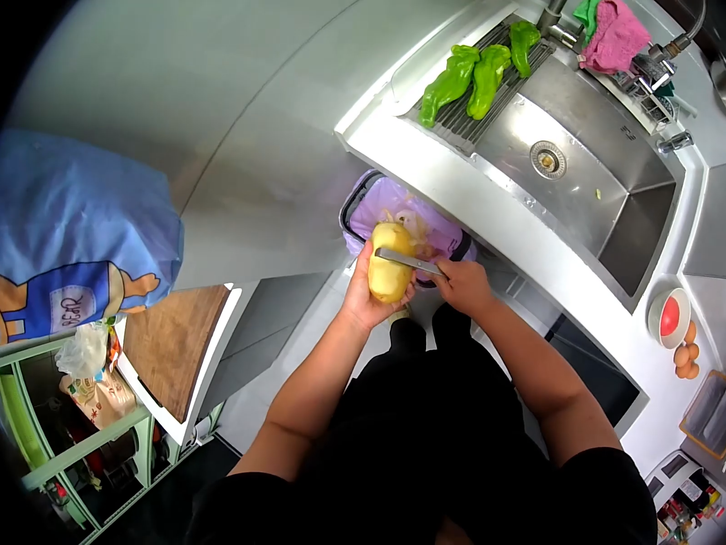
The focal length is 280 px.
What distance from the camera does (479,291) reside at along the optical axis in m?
0.371

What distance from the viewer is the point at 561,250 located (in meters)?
0.381

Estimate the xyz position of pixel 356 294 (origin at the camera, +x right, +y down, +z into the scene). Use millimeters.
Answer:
(-8, 29, 379)

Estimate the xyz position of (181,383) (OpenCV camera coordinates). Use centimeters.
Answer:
(-45.4, 25.8, 53.7)

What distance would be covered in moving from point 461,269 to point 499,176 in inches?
7.26

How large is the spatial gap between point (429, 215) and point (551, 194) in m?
0.349

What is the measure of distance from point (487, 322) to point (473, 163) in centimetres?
26.1

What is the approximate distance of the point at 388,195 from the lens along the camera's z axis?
616 millimetres

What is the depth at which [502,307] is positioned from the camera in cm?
36.0

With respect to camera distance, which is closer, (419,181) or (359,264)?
(359,264)

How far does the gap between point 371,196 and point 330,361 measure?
38.6 centimetres

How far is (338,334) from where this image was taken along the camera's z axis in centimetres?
36.9

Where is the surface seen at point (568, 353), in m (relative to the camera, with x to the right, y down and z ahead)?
(0.856, 0.340, 0.904)

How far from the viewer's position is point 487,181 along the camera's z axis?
0.409m

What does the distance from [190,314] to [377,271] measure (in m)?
0.414

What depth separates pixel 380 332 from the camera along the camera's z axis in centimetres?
123.7

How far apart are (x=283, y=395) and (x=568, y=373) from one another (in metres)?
0.374

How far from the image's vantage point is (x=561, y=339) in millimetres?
953

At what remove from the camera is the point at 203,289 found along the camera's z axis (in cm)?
48.6
